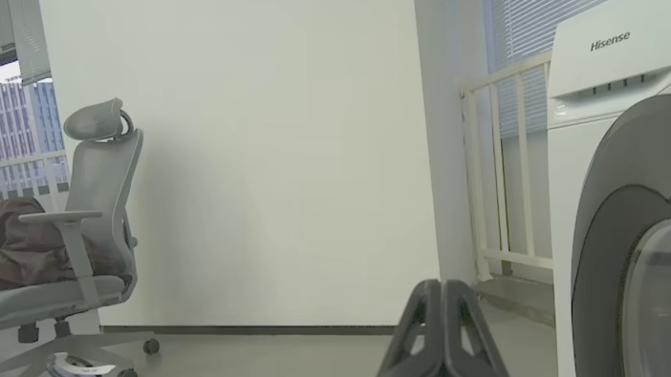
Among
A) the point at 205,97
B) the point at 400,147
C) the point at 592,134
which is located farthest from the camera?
the point at 205,97

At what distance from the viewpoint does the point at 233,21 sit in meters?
1.938

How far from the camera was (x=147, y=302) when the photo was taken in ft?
7.234

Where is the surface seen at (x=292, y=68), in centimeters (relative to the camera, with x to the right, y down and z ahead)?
(-15.7, -45.6, 188.5)

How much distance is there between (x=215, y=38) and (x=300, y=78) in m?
0.378

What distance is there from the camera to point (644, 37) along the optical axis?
416 mm

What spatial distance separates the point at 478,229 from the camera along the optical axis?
195.2cm

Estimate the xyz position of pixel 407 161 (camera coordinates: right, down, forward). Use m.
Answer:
(0.265, -0.096, 1.713)

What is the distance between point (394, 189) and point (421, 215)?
138mm

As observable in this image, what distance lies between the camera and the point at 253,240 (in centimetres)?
196.5

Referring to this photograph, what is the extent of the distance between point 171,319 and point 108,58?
112.7 cm

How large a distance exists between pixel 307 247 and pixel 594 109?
4.893 feet

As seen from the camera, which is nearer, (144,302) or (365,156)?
(365,156)

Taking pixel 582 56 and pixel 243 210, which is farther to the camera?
pixel 243 210

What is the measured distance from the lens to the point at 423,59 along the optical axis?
1662 millimetres

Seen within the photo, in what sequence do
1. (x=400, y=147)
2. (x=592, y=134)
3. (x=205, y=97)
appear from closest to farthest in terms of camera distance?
1. (x=592, y=134)
2. (x=400, y=147)
3. (x=205, y=97)

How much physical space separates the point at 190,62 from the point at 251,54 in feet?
0.882

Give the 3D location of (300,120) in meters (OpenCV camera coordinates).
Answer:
(-0.127, -0.259, 1.902)

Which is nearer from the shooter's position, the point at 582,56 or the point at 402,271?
the point at 582,56

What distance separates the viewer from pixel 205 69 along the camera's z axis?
201.5 centimetres

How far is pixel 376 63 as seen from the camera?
174.2cm

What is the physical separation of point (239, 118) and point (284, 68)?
277mm

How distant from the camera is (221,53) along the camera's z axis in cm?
197.8
